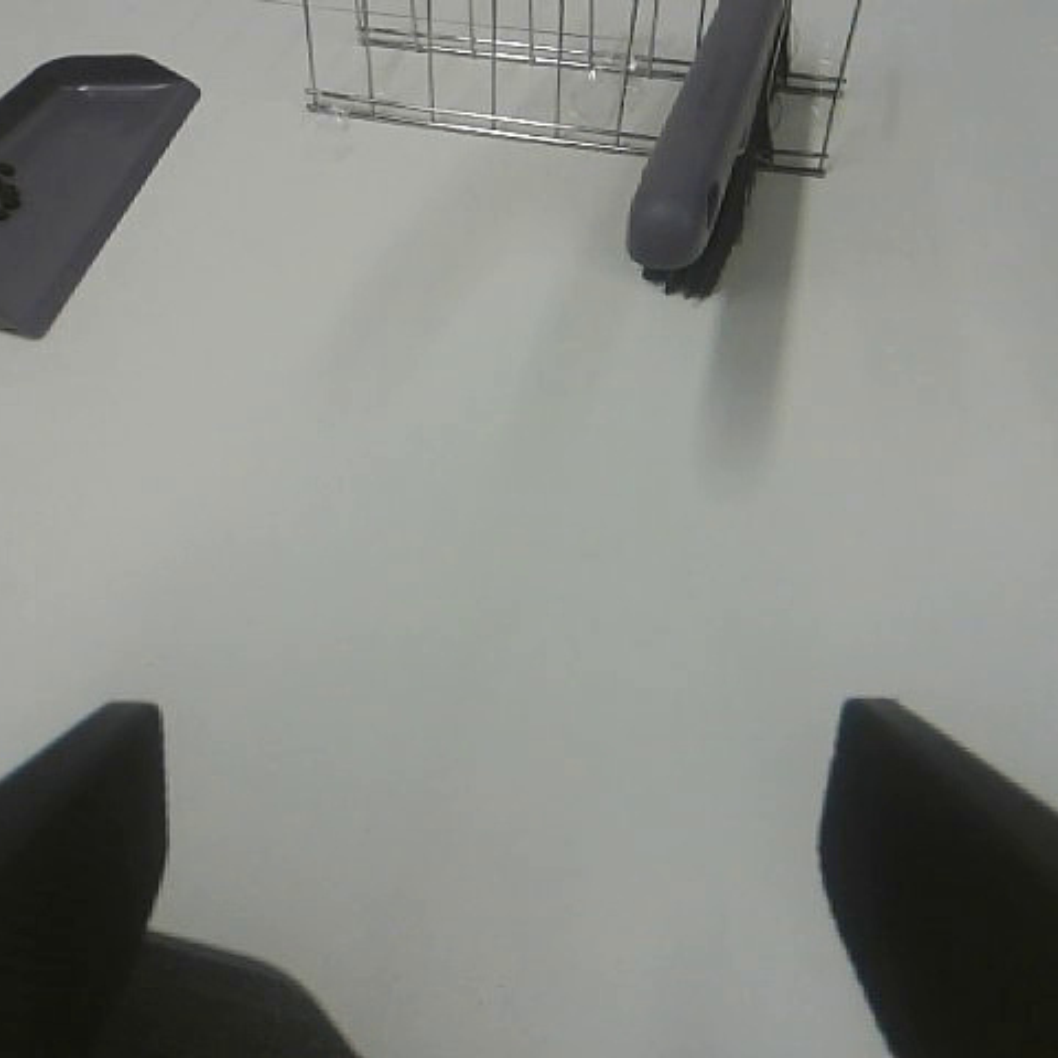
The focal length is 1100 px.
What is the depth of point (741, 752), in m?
0.380
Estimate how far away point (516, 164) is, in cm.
60.8
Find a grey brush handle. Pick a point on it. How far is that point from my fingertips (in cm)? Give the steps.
Where the fingertips would meet: at (496, 777), depth ≈ 12.0 cm
Grey brush handle: at (706, 131), depth ≈ 40.5 cm
Ahead = object depth - fingertip depth = 40.5 - 12.0 = 28.5 cm
Right of the fingertips ≈ 7.7 cm
Down from the fingertips ≈ -16.3 cm
Total distance = √(ahead² + right² + down²) = √(28.5² + 7.7² + (-16.3)²) = 33.7 cm
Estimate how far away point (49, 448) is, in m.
0.475
